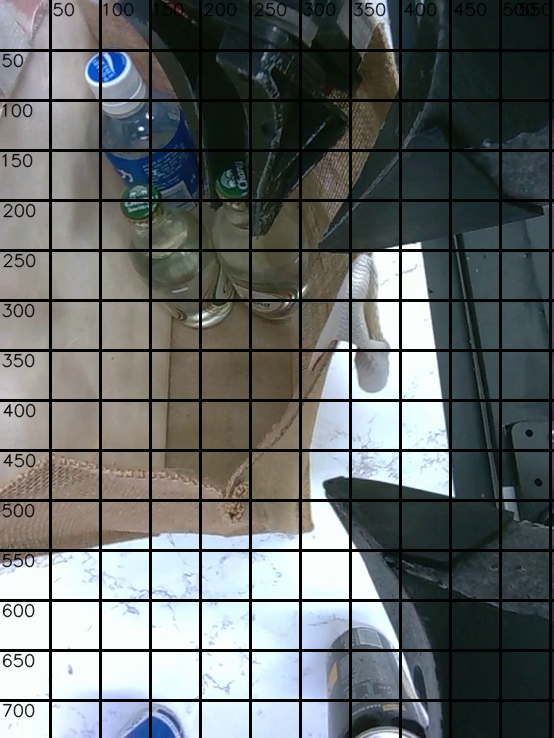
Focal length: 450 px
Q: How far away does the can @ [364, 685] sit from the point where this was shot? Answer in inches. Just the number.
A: 10.2
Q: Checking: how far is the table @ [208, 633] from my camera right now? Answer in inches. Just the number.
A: 14.4
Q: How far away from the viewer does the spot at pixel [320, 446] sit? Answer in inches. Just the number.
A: 15.7
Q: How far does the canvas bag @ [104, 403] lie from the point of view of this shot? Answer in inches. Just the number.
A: 13.1
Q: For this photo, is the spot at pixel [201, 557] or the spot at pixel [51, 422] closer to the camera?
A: spot at pixel [51, 422]
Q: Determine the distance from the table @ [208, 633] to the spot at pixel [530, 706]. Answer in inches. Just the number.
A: 14.6
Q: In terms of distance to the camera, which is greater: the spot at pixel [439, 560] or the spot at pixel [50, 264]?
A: spot at pixel [50, 264]
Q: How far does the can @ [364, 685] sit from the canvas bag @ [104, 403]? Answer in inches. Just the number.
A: 9.8
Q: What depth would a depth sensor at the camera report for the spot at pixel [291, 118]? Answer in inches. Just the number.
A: 8.5
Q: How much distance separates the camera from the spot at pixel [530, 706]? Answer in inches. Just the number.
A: 2.2
